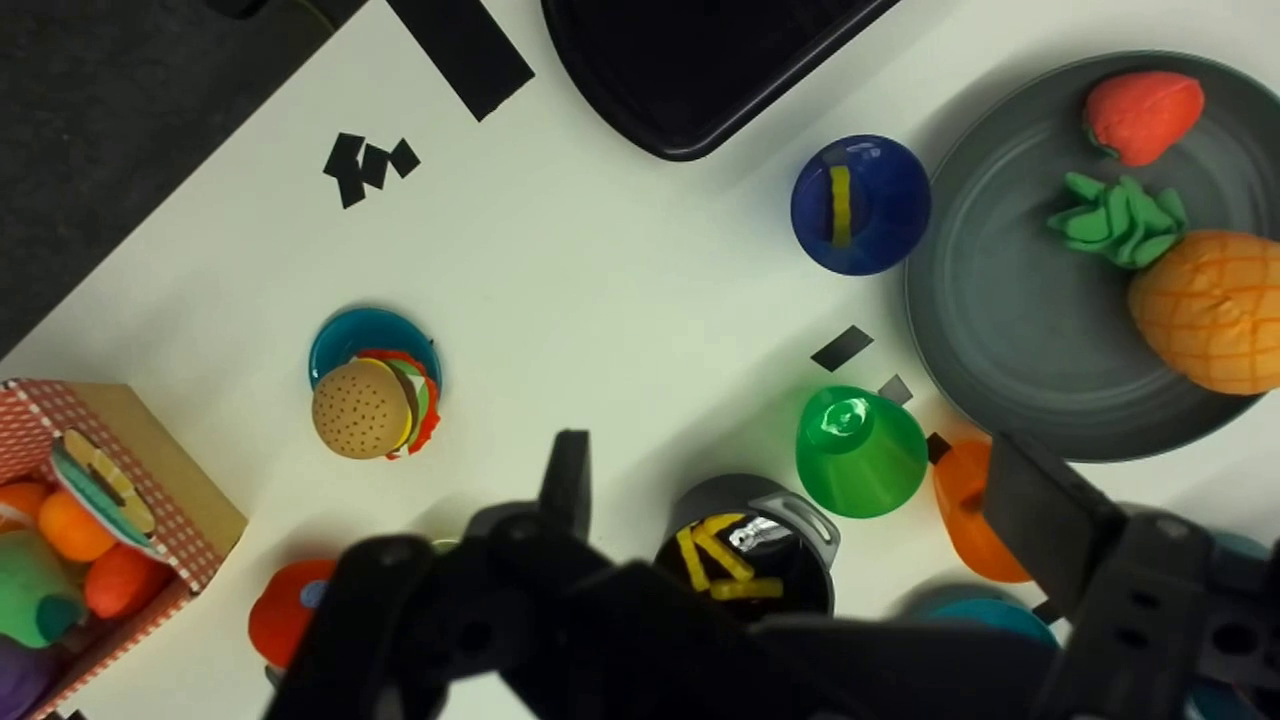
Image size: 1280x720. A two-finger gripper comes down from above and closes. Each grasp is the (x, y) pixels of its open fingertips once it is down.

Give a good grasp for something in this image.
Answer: [[833, 278], [843, 132]]

